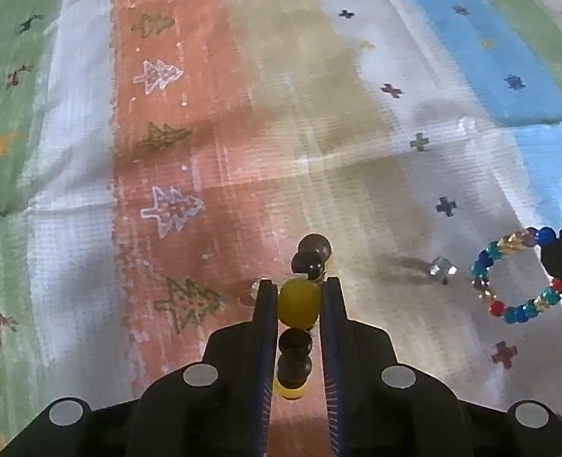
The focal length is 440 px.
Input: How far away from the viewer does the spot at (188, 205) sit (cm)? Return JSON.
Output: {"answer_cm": 29.6}
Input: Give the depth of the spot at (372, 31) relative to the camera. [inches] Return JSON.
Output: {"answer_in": 15.0}
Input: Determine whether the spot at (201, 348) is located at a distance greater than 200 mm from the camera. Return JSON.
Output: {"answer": true}
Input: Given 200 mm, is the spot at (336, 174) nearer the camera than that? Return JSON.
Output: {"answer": false}
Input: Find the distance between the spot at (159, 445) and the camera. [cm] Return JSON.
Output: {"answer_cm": 5.9}
